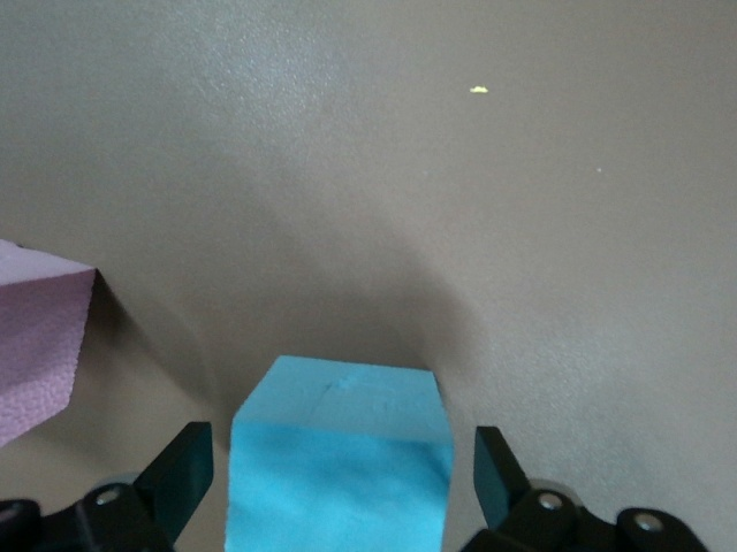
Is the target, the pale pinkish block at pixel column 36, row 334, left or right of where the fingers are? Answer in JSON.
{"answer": "left"}

